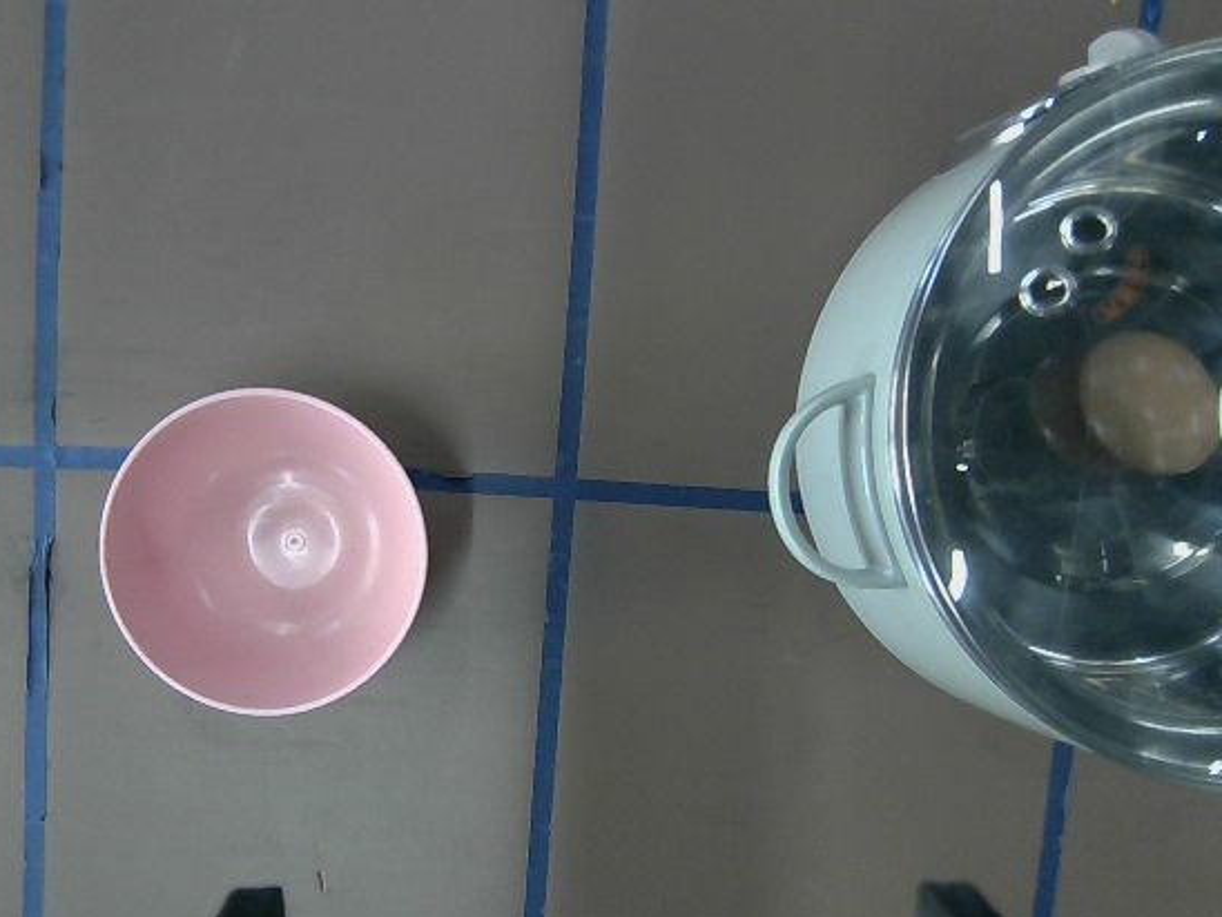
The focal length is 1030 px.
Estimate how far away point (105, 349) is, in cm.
46.9
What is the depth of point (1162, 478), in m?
0.41
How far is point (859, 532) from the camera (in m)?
0.36
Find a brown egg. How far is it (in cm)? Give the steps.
Location: (1145, 391)
Endpoints: (1149, 333), (1149, 471)
Size in the image = 471 − 333 = 138 px
Physical size ≈ 5.5 cm
Distance from the camera = focal length × physical size / size in the image = 1030 × 5.5 / 138 = 41.1 cm
